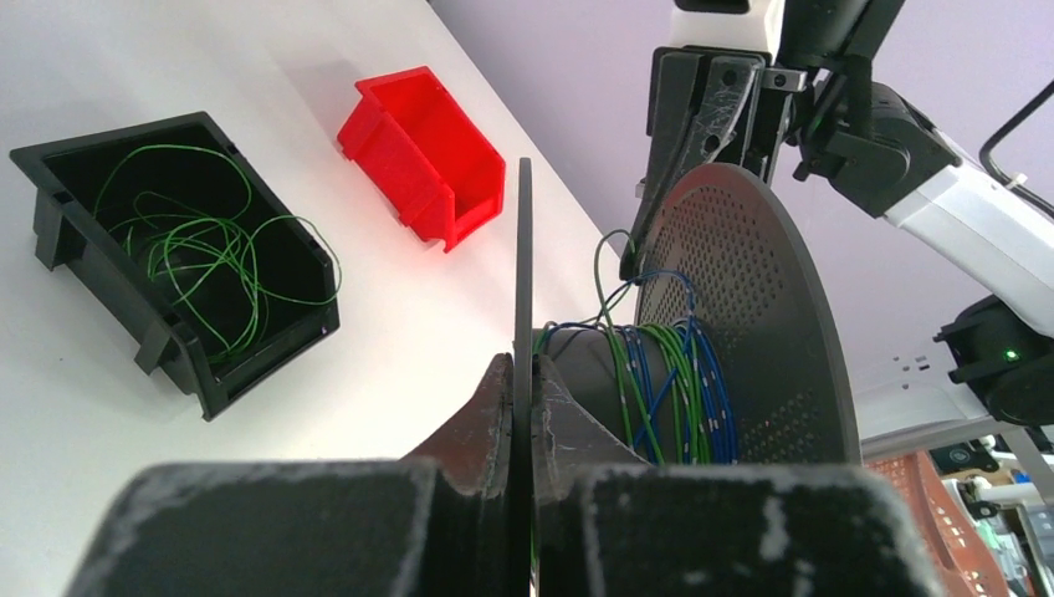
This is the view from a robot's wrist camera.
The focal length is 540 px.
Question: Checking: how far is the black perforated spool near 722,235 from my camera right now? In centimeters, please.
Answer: 16.9 centimeters.

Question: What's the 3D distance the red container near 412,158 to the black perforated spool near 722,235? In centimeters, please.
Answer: 41.9 centimeters.

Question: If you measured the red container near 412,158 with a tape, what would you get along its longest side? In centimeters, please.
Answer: 19.2 centimeters.

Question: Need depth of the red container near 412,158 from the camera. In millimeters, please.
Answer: 530 millimeters.

